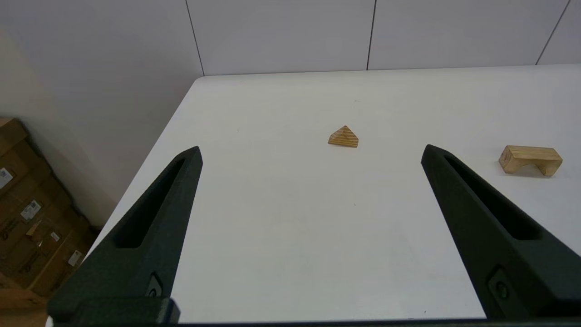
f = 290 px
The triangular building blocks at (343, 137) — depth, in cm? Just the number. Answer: 48.2
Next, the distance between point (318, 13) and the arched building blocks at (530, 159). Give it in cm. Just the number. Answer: 47.1
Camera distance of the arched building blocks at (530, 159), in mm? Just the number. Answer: 394
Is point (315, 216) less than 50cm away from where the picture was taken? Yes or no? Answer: Yes.
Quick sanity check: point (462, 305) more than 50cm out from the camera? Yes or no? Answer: No.
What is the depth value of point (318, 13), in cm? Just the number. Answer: 61.8
